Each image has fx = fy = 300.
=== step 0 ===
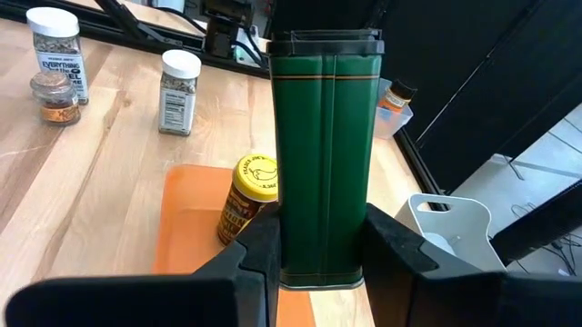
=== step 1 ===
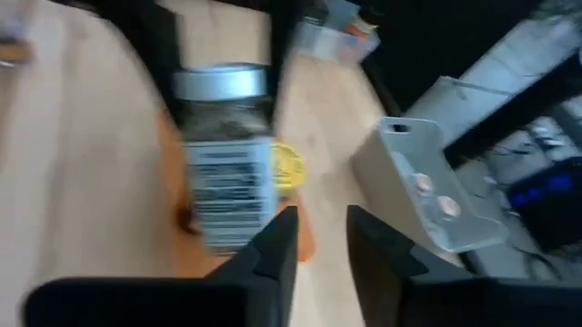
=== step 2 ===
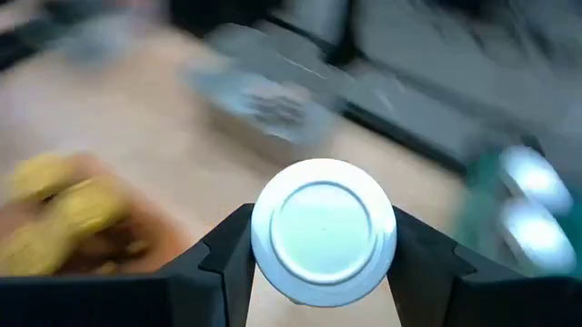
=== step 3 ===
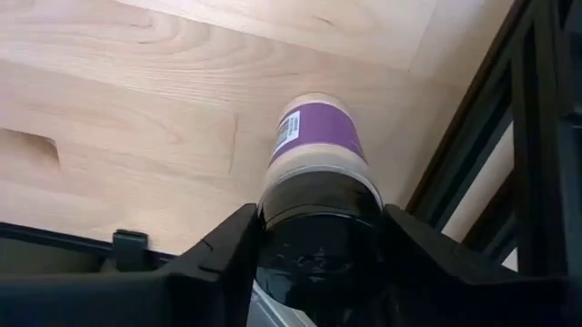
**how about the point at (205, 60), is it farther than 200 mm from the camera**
Nope.

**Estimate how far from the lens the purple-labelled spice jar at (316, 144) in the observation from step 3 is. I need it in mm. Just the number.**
111

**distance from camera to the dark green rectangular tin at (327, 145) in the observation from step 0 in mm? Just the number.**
85

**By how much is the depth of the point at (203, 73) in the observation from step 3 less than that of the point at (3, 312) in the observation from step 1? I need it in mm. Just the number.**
49

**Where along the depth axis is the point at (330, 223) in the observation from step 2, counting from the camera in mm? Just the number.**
88

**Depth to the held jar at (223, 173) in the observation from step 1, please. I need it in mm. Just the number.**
148

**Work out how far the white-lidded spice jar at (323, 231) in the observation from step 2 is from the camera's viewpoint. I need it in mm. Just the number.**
87

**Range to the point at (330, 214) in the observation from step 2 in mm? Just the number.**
89

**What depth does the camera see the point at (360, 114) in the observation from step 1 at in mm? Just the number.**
533

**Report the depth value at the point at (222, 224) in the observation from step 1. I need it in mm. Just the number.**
161

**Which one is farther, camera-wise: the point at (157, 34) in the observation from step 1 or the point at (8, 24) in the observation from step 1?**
point at (8, 24) in the observation from step 1

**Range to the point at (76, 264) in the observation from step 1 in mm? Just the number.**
253

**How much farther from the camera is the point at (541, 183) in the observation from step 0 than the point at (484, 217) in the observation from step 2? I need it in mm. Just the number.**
2322

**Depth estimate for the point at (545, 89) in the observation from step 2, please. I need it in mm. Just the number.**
493

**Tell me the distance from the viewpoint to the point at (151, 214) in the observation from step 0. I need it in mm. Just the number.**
321

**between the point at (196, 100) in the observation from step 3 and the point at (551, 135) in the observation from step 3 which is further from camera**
point at (196, 100) in the observation from step 3

